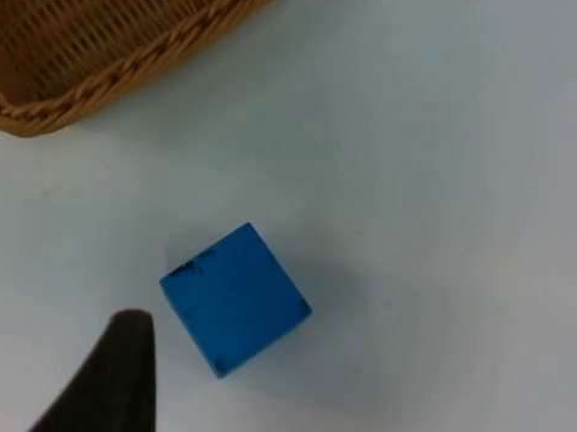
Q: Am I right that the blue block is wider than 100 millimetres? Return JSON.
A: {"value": false}
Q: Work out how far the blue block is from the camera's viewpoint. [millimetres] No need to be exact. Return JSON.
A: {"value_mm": 327}
